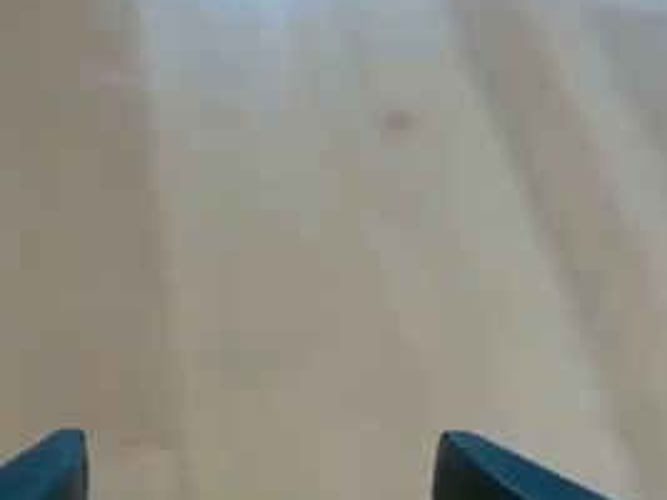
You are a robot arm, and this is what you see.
Work out how much farther point x=261, y=111 lies from the camera than point x=198, y=233 does.
0.028 m behind.
distance from camera to point x=358, y=151?
Close to 0.208 m.
Between point x=51, y=191 and point x=198, y=233, how far is it?
About 0.033 m, straight-line.
If you measured from the camera, would point x=598, y=418 or point x=3, y=306 be closer?
It looks like point x=3, y=306 is nearer.
From where this photo was taken, how far away is point x=51, y=191?
Looks like 0.167 m.
